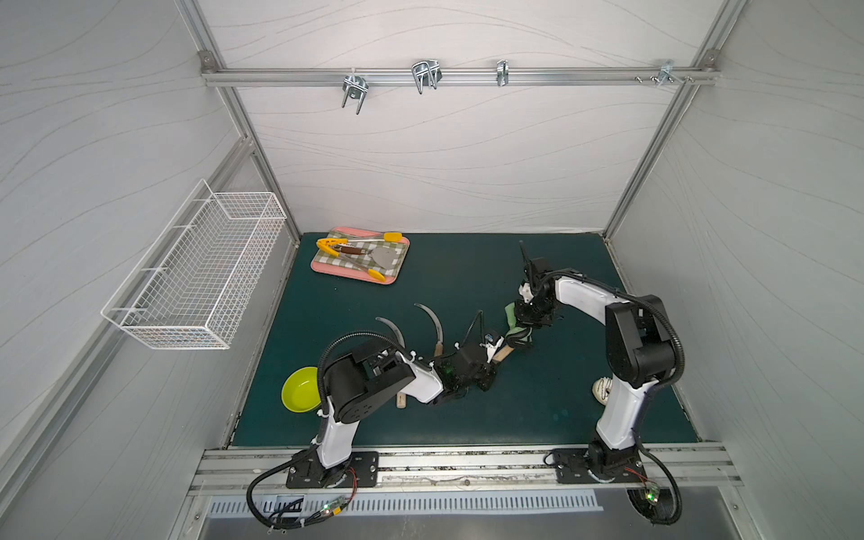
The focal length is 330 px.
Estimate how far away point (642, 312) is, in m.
0.573
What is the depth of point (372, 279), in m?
1.096
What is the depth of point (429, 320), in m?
1.003
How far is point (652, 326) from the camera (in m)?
0.563
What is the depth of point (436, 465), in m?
0.761
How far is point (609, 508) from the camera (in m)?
0.708
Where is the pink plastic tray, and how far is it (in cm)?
(375, 256), 114.5 cm
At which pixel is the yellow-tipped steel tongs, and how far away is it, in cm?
(394, 237), 121.1 cm
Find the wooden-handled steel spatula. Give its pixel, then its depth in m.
(385, 258), 1.152 m
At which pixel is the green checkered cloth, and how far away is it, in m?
(353, 249), 1.171 m
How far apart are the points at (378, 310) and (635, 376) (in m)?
0.717
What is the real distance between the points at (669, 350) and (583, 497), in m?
0.423
